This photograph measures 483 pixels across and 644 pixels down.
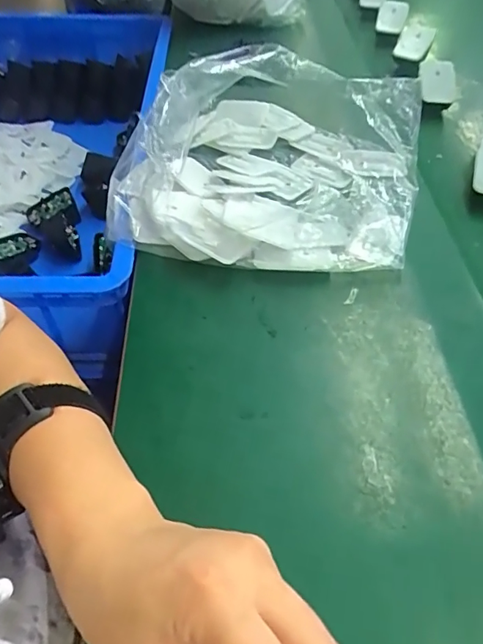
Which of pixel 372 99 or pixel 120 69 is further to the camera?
pixel 120 69

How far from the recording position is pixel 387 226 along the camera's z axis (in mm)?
408

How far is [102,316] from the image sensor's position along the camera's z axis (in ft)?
1.42

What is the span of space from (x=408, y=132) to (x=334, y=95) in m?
0.08

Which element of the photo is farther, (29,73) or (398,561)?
(29,73)

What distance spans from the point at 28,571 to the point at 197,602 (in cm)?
19.1

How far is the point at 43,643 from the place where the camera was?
0.884 ft

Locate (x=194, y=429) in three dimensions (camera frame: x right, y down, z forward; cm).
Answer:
(-3.4, 7.8, 34.3)

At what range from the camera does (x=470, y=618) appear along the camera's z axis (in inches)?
9.92

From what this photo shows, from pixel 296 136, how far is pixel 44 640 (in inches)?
19.41

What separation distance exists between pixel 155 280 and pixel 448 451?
0.27 m

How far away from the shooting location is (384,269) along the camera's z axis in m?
0.41

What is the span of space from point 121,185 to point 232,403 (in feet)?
0.80

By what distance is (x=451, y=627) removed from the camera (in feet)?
0.82

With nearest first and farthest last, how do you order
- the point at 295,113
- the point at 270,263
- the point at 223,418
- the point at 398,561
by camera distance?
the point at 398,561 < the point at 223,418 < the point at 270,263 < the point at 295,113

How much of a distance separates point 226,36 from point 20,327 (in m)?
0.53

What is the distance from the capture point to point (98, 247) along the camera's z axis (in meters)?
0.58

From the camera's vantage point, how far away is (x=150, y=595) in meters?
0.17

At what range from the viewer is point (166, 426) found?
1.139 feet

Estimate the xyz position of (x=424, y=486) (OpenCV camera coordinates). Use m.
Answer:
(0.115, 0.104, 0.300)

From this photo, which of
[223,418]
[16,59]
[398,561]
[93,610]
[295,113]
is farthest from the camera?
[16,59]

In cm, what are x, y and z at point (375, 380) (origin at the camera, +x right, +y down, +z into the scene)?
(9.8, 4.3, 34.7)
